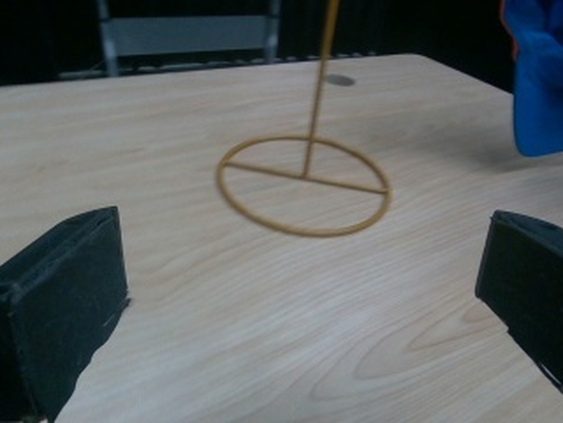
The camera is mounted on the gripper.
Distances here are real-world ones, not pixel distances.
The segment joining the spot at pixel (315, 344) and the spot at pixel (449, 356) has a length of 3 in.
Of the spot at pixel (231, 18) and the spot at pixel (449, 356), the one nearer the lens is the spot at pixel (449, 356).
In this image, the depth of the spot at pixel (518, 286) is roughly 3 in.
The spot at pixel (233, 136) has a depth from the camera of 16 in.
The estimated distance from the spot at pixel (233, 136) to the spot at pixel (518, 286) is 14 in.
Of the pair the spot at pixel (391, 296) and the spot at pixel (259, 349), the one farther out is the spot at pixel (391, 296).
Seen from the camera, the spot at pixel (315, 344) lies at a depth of 9 in.
